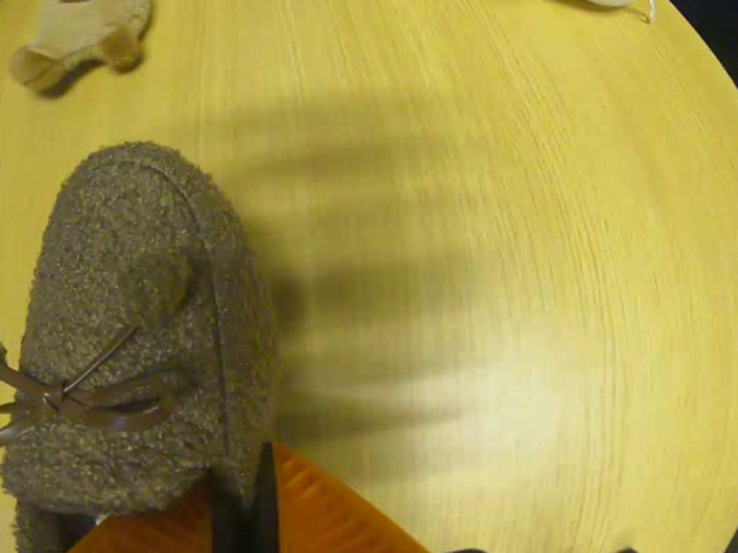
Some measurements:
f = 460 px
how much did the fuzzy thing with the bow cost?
can't tell its price from the photo.
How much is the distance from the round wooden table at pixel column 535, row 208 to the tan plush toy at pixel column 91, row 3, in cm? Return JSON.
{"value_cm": 35.3}
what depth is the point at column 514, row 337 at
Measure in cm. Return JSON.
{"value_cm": 23.9}
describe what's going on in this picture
a fuzzy grey-brown item with a brown cord tied in a bow sits on the left of a light wooden table with a curved edge. part of a tan soft item shows in the top left corner, and the orange and black gripper is at the bottom. soft striped shadows and a bright glare fall across the tabletop.
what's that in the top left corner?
part of a tan, soft-looking item
